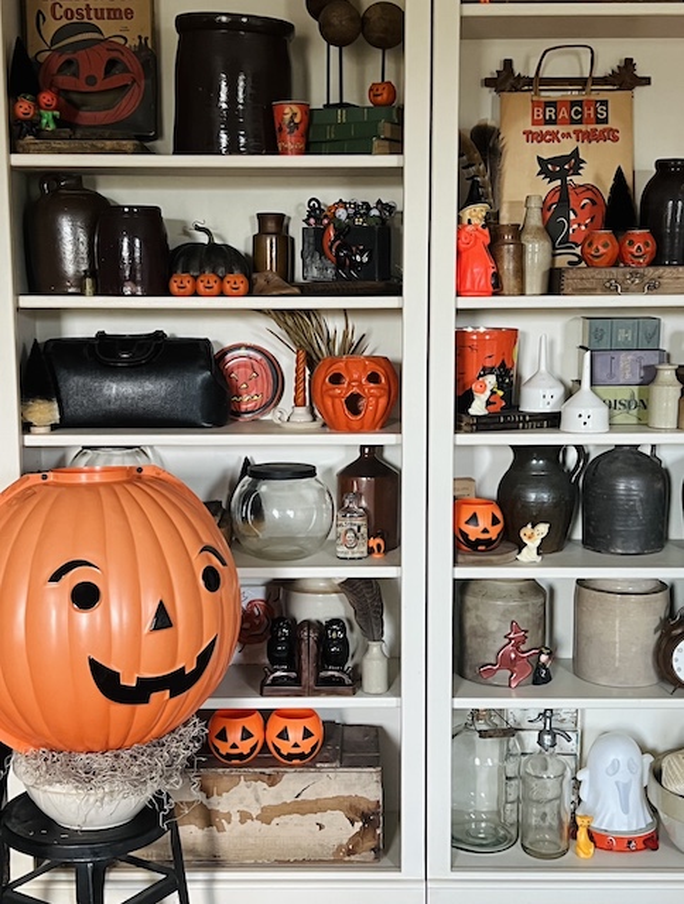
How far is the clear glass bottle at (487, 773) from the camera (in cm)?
288.9
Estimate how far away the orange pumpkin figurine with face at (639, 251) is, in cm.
263.7
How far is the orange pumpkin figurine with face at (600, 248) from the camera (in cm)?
265.8
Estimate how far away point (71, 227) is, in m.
2.668
